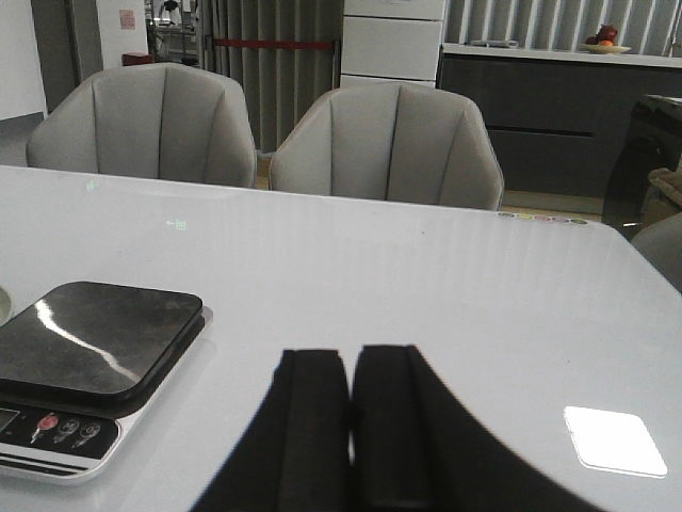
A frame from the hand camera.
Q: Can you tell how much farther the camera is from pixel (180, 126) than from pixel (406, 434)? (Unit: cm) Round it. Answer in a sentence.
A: That's about 110 cm.
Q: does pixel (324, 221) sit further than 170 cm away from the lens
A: no
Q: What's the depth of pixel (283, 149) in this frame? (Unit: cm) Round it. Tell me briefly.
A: 110 cm from the camera.
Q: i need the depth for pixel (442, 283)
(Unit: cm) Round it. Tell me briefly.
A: 60 cm or so.
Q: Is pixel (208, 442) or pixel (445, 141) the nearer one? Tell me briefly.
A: Pixel (208, 442).
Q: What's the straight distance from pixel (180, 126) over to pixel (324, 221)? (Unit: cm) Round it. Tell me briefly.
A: About 58 cm apart.
